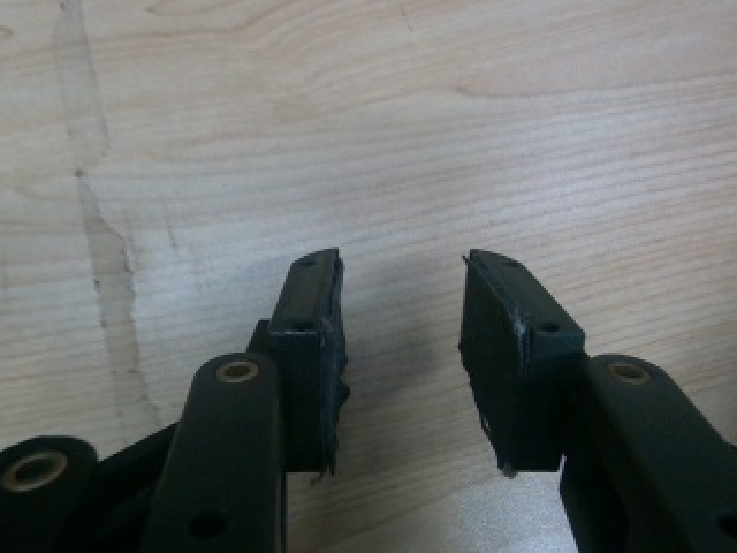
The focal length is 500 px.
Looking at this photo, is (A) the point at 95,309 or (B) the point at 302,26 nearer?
(A) the point at 95,309

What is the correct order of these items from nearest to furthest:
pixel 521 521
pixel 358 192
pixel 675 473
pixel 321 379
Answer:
1. pixel 675 473
2. pixel 321 379
3. pixel 521 521
4. pixel 358 192

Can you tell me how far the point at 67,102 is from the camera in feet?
0.43

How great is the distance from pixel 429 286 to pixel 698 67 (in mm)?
106

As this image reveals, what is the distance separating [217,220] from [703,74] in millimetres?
144

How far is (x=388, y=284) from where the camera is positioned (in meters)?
0.12

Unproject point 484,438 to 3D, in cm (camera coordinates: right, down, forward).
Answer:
(2.6, 3.6, 11.3)

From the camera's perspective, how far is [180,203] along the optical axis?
125 millimetres

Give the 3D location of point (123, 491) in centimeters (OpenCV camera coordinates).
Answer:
(-3.2, 2.8, 6.4)

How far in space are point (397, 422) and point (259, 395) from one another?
5.3 cm

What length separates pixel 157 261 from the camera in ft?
0.40

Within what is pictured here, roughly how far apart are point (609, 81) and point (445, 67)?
0.05 m

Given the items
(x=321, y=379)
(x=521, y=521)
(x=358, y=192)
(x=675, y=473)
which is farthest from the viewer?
(x=358, y=192)

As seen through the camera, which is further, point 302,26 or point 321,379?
point 302,26

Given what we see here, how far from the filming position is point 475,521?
107 millimetres

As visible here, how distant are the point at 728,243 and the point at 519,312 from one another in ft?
0.29

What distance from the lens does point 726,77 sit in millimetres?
146

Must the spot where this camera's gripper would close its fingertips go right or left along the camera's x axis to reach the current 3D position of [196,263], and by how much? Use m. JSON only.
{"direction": "left", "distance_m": 0.050}

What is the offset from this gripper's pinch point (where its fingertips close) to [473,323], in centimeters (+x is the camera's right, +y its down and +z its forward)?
(1.2, 0.2, -1.9)

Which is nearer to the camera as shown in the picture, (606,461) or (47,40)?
(606,461)

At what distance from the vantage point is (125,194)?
125mm

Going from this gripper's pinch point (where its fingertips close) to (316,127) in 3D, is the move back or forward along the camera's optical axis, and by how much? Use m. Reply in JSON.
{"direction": "forward", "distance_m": 0.021}

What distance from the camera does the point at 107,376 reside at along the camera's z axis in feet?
0.37

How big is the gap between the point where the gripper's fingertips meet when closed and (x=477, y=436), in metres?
0.03

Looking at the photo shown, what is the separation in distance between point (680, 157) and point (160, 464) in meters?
0.14

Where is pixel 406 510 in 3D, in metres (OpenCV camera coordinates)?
(0.008, 0.050, 0.107)

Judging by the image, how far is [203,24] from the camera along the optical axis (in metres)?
0.14
